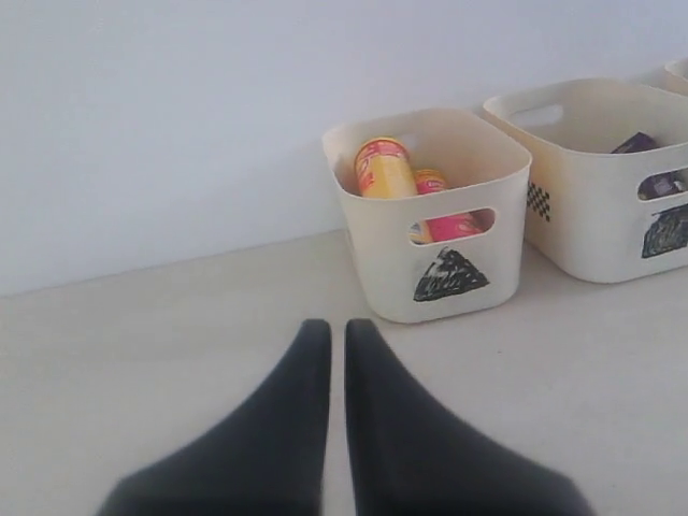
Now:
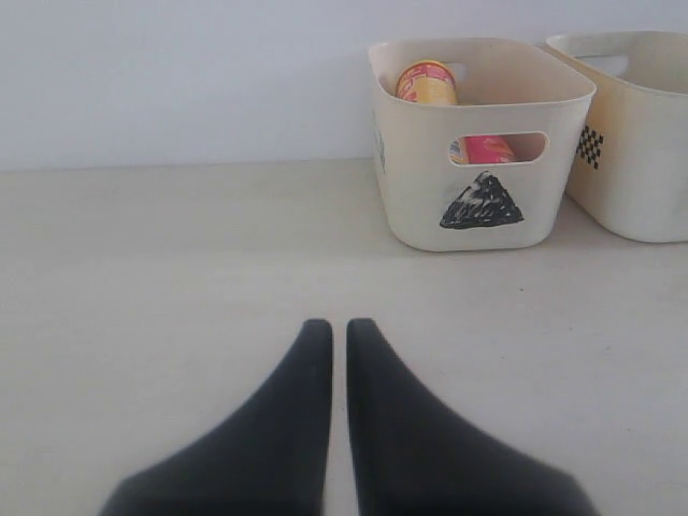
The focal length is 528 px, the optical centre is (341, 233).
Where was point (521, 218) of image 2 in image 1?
[487, 282]
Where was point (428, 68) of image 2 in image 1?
[380, 145]
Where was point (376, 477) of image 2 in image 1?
on the gripper
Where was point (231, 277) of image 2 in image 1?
[224, 384]
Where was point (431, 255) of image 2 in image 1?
[411, 328]
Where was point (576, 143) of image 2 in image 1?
[524, 206]
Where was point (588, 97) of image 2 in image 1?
[526, 168]
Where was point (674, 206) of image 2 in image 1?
[624, 249]
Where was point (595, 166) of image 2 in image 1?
[547, 219]
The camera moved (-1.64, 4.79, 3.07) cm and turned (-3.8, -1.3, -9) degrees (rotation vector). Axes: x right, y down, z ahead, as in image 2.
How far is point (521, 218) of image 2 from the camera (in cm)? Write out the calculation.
Match in image 1: (487, 282)
Lens distortion: small
Without the rotation = (487, 282) rotated by (3.8, 1.3, 9) degrees = (492, 270)
Shift in y = 270 − 218 = 52 px
Pixels from centre = 270 − 233 = 37 px
Depth = (focal length × move down − pixels from centre × move ahead) / shift = (528 × 4.79 − 37 × 3.07) / 52 = (2529.12 − 113.59) / 52 = 2415.53 / 52 = 46.5 cm
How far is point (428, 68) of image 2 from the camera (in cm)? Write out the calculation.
Match in image 1: (380, 145)
Lens distortion: small
Without the rotation = (380, 145) rotated by (3.8, 1.3, 9) degrees = (409, 117)
Shift in y = 117 − 68 = 49 px
Pixels from centre = 117 − 233 = -116 px
Depth = (focal length × move down − pixels from centre × move ahead) / shift = (528 × 4.79 − (-116) × 3.07) / 49 = (2529.12 − (-356.12)) / 49 = 2885.24 / 49 = 58.9 cm
